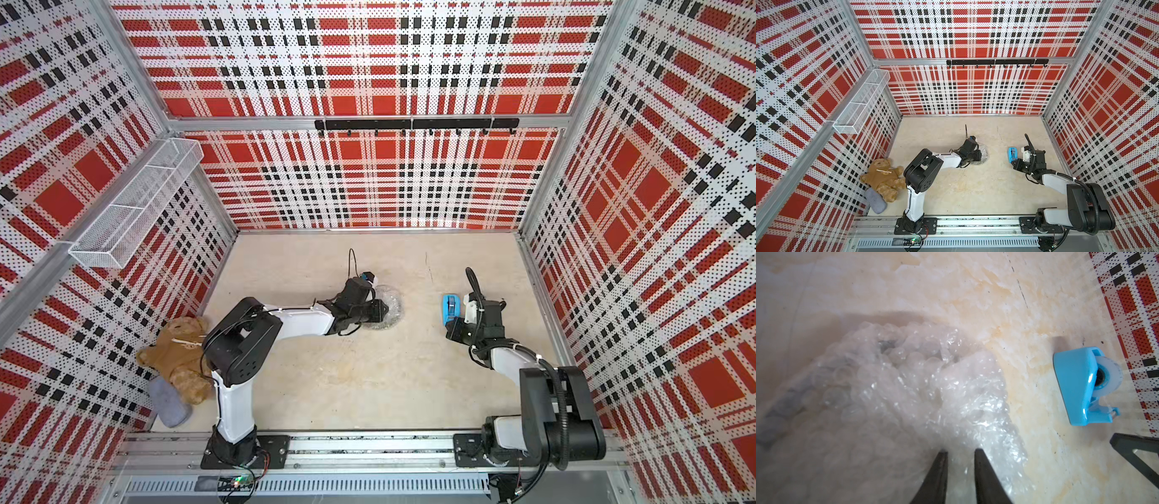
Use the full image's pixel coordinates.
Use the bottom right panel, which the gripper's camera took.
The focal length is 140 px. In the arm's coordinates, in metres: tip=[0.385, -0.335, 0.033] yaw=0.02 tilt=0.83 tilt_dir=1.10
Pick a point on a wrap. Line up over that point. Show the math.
Wrap: at (908, 382)
Spot straight below the gripper: (958, 456)
Error right in the image ≈ -0.036 m
Error up in the image ≈ 0.043 m
Image right, in the arm's axes = (cos(yaw), sin(yaw)) = (cos(0.02), sin(0.02)) = (1.000, 0.020)
Image up, in the arm's axes = (-sin(yaw), cos(yaw)) = (-0.020, 1.000)
Move = error right × image right + error up × image up = -0.036 × (1.000, 0.020) + 0.043 × (-0.020, 1.000) = (-0.037, 0.042) m
Target = tip + move = (0.385, -0.335) + (-0.037, 0.042) = (0.348, -0.293) m
Length of the move = √((-0.037)² + 0.042²) = 0.056 m
Lined up to begin with (within 0.02 m)? 0.056 ≥ 0.02, so no
